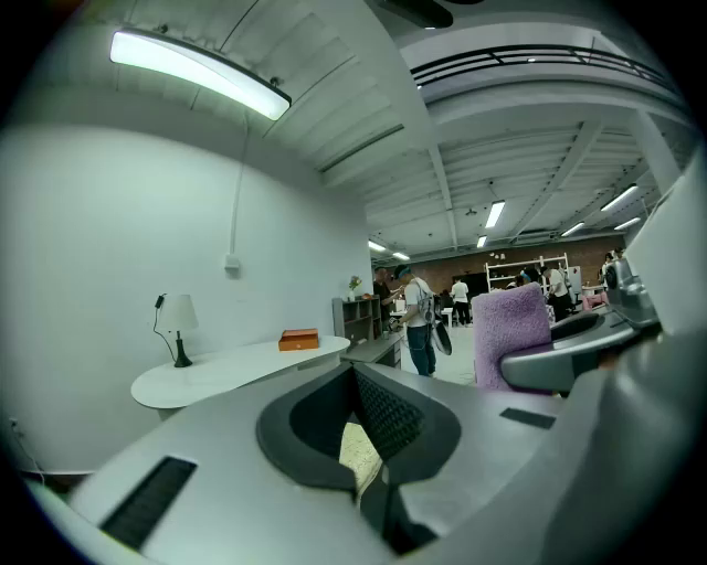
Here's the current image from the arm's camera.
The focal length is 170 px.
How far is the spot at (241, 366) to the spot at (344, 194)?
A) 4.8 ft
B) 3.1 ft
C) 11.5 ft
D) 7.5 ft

D)

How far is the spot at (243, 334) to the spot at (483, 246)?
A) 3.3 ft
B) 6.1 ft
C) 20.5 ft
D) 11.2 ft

C)

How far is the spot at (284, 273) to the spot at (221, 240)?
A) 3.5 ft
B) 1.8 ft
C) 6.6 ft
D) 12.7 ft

B)

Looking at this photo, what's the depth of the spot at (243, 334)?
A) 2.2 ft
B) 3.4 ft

B)

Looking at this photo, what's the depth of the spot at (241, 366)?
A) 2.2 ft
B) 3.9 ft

A)

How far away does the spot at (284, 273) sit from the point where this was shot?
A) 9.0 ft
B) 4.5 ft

B)

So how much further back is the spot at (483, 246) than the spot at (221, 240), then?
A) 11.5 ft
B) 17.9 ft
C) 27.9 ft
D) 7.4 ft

A)

